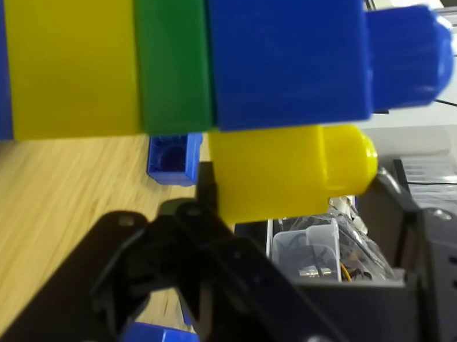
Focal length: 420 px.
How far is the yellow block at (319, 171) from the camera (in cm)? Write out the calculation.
Actual span ≈ 5.6 cm
Edges: (216, 178), (377, 168)
Span in the image = sqrt((377 - 216)^2 + (178 - 168)^2) = 161 px
Distance from the camera = focal length * actual span / span in the image = 420 * 5.6 / 161 = 14.6 cm
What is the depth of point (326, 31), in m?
0.11
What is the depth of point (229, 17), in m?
0.11
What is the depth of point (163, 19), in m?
0.11
